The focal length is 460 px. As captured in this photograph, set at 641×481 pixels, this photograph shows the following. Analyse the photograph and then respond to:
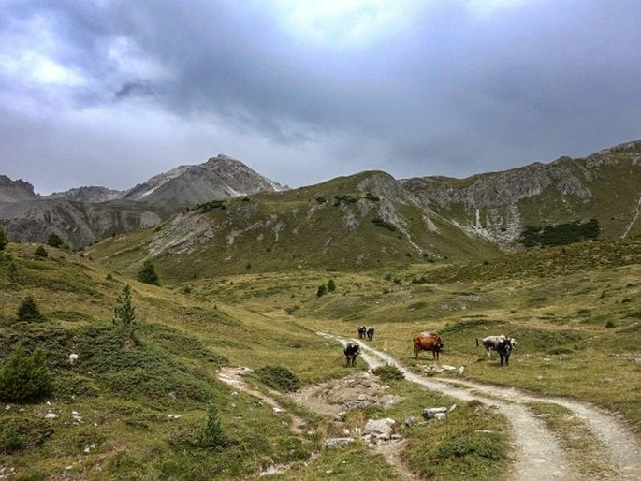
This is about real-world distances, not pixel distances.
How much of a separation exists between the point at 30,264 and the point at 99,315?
12936 mm

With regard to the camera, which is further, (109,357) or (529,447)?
(109,357)

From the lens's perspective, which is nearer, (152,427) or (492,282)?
(152,427)

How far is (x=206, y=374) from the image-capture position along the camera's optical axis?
23.3 m

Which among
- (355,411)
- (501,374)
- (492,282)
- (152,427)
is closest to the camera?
(152,427)

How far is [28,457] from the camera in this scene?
560 inches

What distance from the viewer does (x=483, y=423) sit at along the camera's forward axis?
1569 centimetres

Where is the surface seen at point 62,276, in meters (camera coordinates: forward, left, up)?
(38.81, 21.82, -3.04)

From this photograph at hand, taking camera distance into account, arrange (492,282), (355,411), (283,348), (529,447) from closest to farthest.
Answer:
(529,447), (355,411), (283,348), (492,282)

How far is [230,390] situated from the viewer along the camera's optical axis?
74.8ft

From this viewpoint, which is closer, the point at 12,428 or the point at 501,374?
the point at 12,428

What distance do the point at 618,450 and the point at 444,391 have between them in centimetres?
1120

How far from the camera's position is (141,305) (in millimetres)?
40844

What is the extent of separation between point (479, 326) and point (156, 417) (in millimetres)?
33467

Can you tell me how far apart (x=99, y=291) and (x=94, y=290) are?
2.55 ft

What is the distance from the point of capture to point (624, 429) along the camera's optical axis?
14.3 m

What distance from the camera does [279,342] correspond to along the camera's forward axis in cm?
4244

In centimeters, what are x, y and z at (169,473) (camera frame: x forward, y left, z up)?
(1369, 449, -696)

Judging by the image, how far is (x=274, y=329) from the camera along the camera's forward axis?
48.2 metres

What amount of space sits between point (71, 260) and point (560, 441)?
5500 centimetres

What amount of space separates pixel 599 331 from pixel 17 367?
40215 millimetres

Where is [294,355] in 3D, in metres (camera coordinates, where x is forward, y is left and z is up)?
(37.28, 2.13, -9.30)

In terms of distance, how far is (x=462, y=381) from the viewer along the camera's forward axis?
26047 mm
